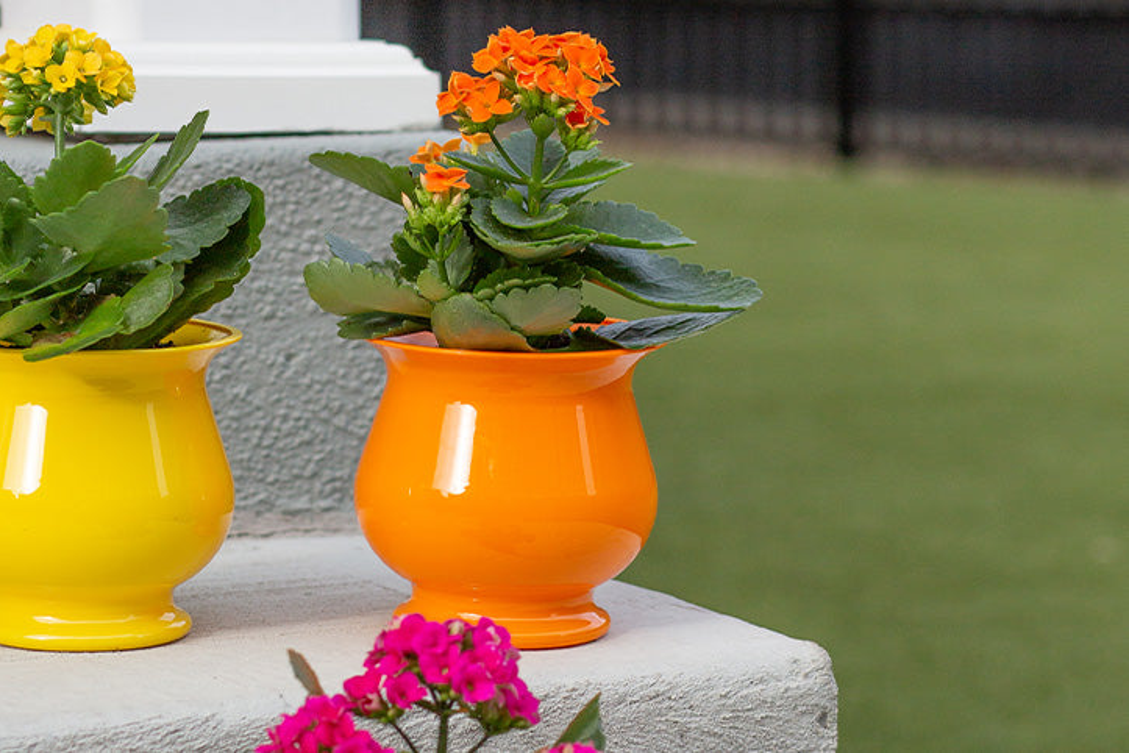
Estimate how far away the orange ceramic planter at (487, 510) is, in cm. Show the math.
Edge pixels: (520, 354), (522, 649)
Physical size ≈ 13.7 cm
Apparent size = sqrt((522 - 520)^2 + (649 - 354)^2) = 295 px
Focal length ≈ 4340 px
Distance from the camera = focal length * physical size / apparent size = 4340 * 13.7 / 295 = 201.6 cm
